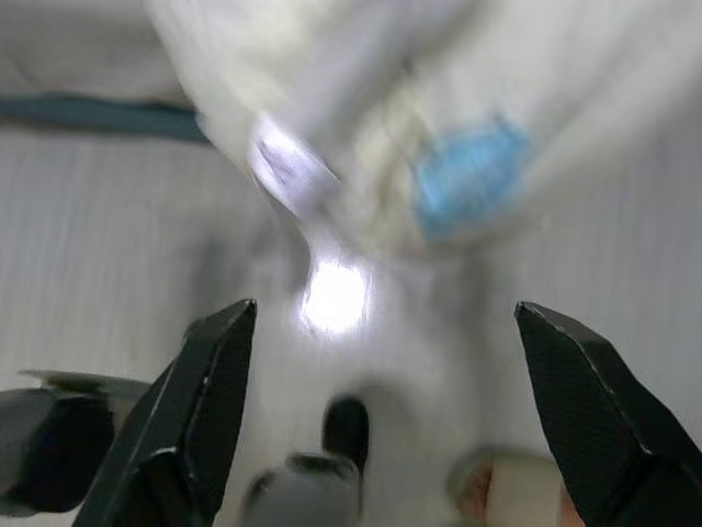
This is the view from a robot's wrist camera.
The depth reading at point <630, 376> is 7.9 centimetres.
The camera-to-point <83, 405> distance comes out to 35.0 centimetres.
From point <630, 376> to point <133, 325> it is 74.0 centimetres.
